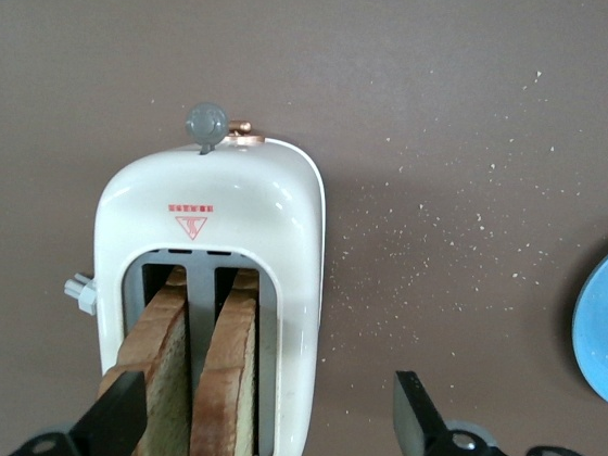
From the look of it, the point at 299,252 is 9.0 inches from the camera.
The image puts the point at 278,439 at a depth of 10.0 inches.
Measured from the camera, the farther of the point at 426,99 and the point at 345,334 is the point at 345,334.
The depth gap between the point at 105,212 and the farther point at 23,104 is 5.8 inches.
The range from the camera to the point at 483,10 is 13.3 inches.
